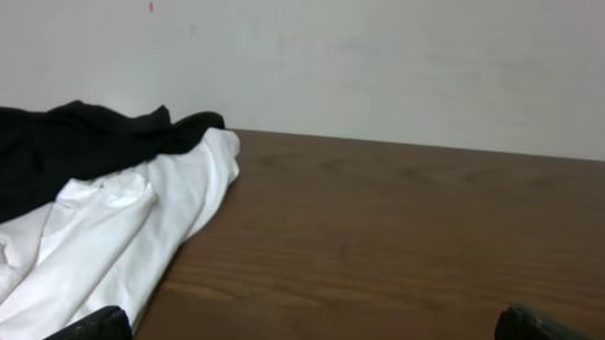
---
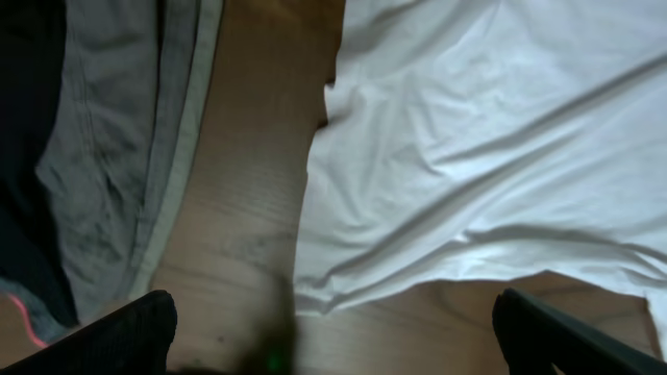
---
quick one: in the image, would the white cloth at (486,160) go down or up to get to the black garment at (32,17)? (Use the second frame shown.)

up

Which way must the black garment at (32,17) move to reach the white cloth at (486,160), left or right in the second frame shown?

right

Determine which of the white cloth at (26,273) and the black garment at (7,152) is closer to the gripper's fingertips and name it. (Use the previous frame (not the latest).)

the white cloth

